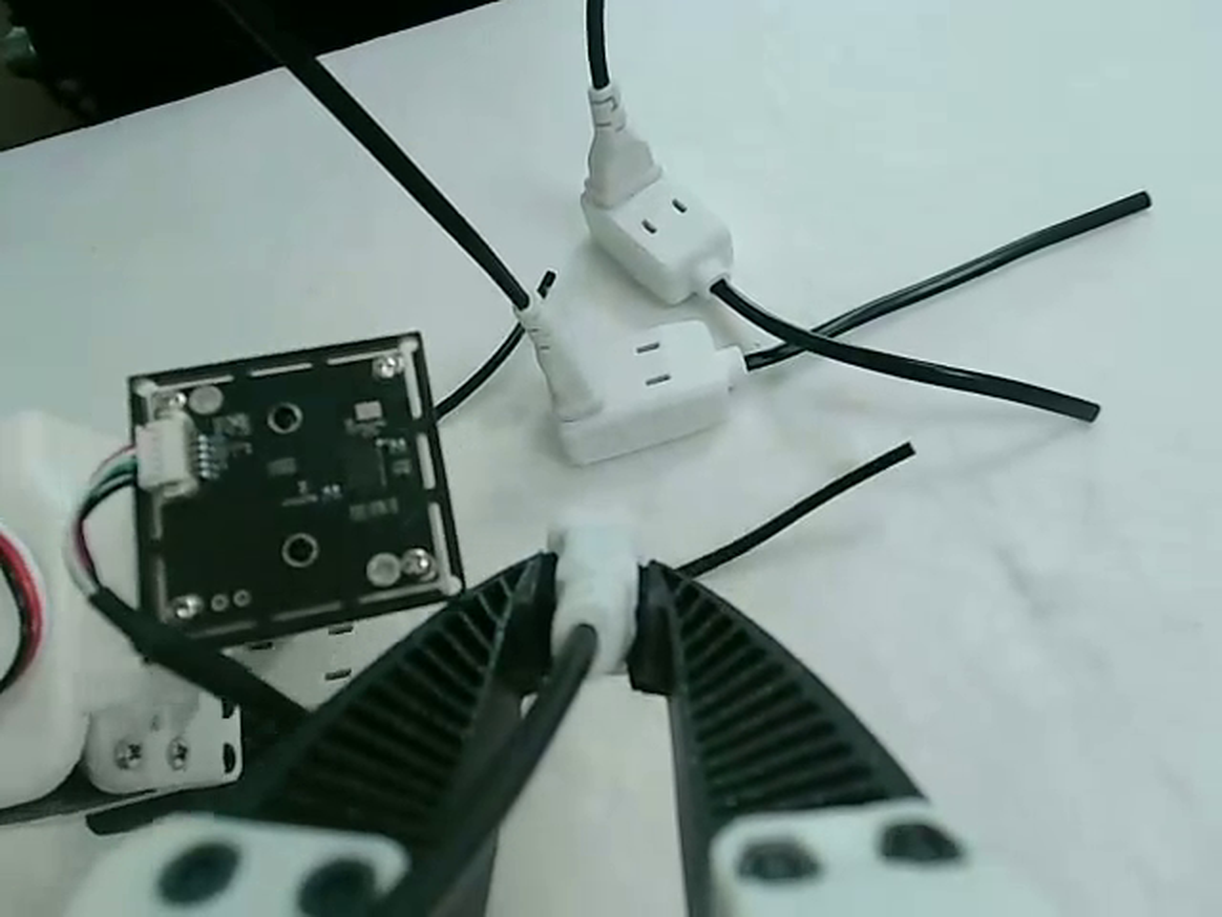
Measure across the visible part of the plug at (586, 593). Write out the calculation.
Physical size ~ 1.2 cm
Edge pixels: (556, 593), (636, 593)
Size in the image = 636 - 556 = 80 px
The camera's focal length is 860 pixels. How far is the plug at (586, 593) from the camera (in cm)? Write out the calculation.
Depth = focal length * physical size / size in the image = 860 * 1.2 / 80 = 12.9 cm
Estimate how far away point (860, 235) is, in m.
0.293
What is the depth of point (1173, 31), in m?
0.316
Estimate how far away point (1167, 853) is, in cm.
19.0
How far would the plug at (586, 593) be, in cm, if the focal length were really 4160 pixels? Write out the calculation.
Depth = focal length * physical size / size in the image = 4160 * 1.2 / 80 = 62.4 cm
